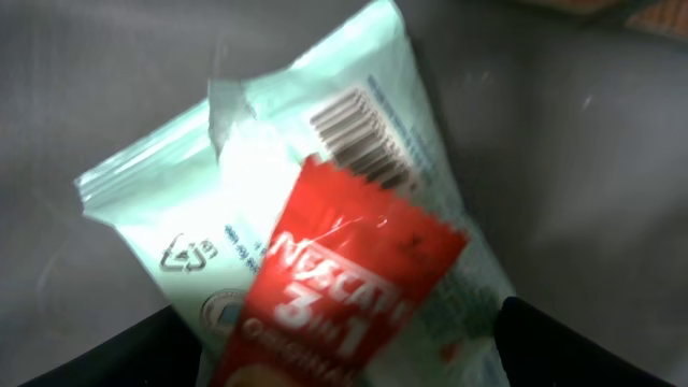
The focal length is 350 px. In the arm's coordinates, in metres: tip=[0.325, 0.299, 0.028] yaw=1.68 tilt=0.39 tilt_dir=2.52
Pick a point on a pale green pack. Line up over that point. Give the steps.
Pale green pack: at (340, 108)
Where the gripper would land: (343, 317)
Gap right in the picture ≈ -0.003 m
Gap up in the picture ≈ 0.056 m
Picture right, in the arm's axes = (cos(yaw), sin(yaw)) = (cos(1.68), sin(1.68)) = (-0.109, 0.994)
Picture up, in the arm's axes = (-sin(yaw), cos(yaw)) = (-0.994, -0.109)
Move = gap right × picture right + gap up × picture up = -0.003 × (-0.109, 0.994) + 0.056 × (-0.994, -0.109) = (-0.055, -0.009) m
New position = tip + move = (0.325, 0.299) + (-0.055, -0.009) = (0.270, 0.290) m
Distance to move = √((-0.055)² + (-0.009)²) = 0.056 m
Lined up to begin with (within 0.02 m)? 0.056 ≥ 0.02, so no
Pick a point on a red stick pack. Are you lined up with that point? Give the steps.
Red stick pack: at (361, 254)
Where the gripper would land: (343, 317)
Gap right in the picture ≈ -0.002 m
Gap up in the picture ≈ 0.026 m
Picture right, in the arm's axes = (cos(yaw), sin(yaw)) = (cos(1.68), sin(1.68)) = (-0.109, 0.994)
Picture up, in the arm's axes = (-sin(yaw), cos(yaw)) = (-0.994, -0.109)
Move = gap right × picture right + gap up × picture up = -0.002 × (-0.109, 0.994) + 0.026 × (-0.994, -0.109) = (-0.026, -0.005) m
New position = tip + move = (0.325, 0.299) + (-0.026, -0.005) = (0.299, 0.294) m
Distance to move = √((-0.026)² + (-0.005)²) = 0.026 m
Lined up (within 0.02 m)? 0.026 ≥ 0.02, so no
